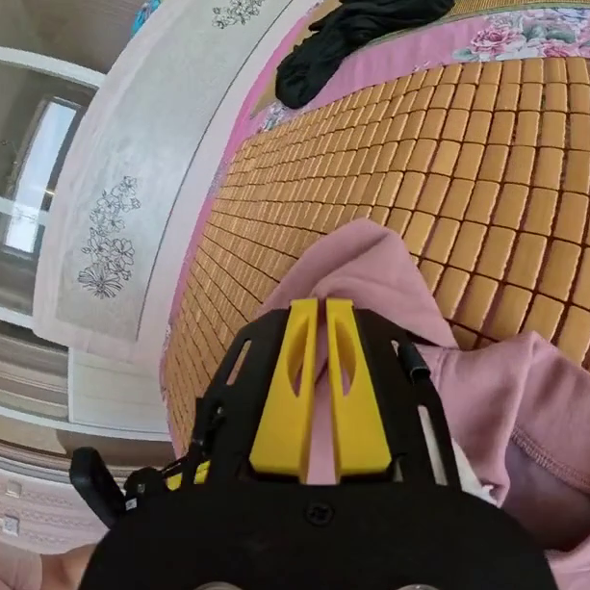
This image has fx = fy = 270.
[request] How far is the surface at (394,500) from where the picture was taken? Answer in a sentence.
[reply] That's 42 mm.
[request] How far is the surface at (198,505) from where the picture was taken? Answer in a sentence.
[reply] That's 44 mm.
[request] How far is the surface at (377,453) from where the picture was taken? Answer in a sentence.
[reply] That's 58 mm.
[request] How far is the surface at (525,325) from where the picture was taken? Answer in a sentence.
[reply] That's 153 mm.
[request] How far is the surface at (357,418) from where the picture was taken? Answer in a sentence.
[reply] That's 67 mm.
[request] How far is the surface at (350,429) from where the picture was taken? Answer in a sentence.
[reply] That's 64 mm.
